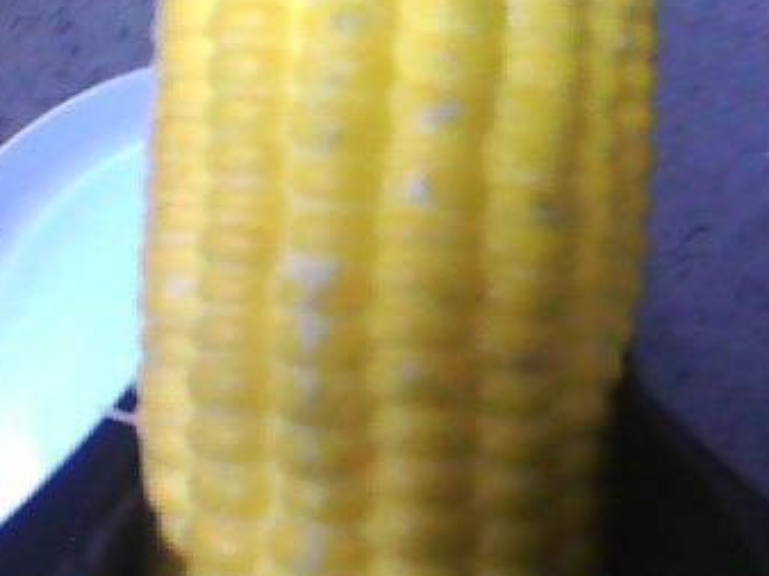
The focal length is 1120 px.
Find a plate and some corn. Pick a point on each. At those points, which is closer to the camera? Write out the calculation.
Plate: at (10, 335), depth ≈ 30.3 cm
Corn: at (399, 171), depth ≈ 8.2 cm
Comparison: 8.2 < 30.3
Closer to the camera: corn
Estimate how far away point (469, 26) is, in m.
0.08
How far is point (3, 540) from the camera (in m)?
0.08
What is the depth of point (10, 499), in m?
0.29
